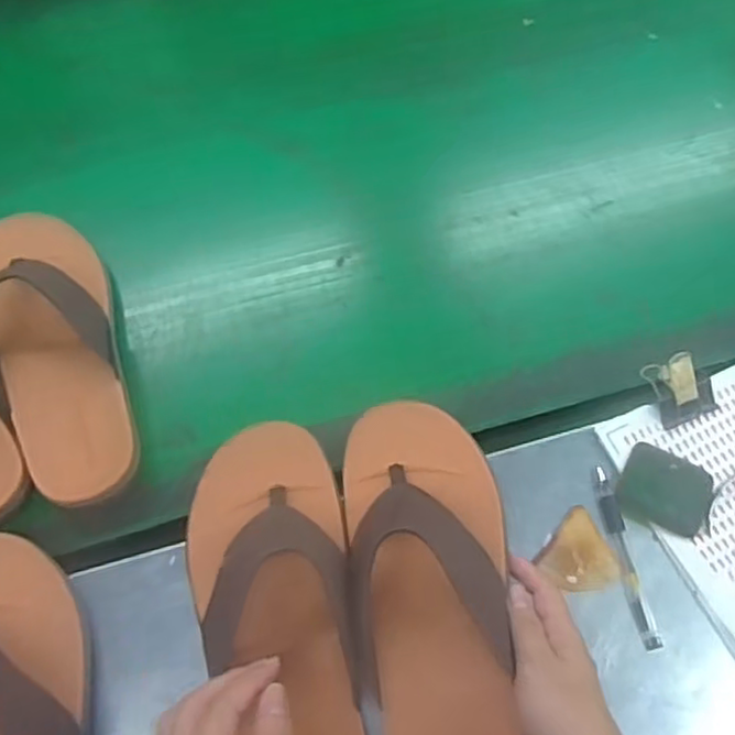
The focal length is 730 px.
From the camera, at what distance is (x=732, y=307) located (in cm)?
65.8

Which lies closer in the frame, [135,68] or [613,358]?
[613,358]

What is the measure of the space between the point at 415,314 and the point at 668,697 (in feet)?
1.183

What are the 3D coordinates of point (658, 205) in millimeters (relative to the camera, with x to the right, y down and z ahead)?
(285, -158, 709)

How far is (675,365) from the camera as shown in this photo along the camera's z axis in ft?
1.859

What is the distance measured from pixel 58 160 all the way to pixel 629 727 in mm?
736

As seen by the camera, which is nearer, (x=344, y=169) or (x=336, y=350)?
(x=336, y=350)

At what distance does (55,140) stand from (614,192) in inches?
22.77

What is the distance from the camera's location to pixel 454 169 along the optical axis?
2.430ft

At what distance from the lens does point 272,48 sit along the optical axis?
812 mm

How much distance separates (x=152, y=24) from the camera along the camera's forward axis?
0.832 meters

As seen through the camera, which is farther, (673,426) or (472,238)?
(472,238)

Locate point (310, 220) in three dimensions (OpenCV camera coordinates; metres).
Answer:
(-0.054, -0.141, 0.714)

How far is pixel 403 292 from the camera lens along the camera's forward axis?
66.6 centimetres

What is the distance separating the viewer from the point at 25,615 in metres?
0.489

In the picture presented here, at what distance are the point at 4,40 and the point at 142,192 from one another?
27.8cm

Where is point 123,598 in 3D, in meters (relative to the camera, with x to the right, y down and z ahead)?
(-0.172, 0.164, 0.519)

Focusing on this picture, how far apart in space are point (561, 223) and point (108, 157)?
1.526ft

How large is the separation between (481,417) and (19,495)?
1.207 feet

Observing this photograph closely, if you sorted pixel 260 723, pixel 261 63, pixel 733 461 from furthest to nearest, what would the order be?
pixel 261 63 > pixel 733 461 > pixel 260 723

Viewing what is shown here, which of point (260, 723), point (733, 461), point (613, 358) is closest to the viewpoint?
point (260, 723)

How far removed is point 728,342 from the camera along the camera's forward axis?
2.101 feet

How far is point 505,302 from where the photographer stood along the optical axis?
2.180 ft
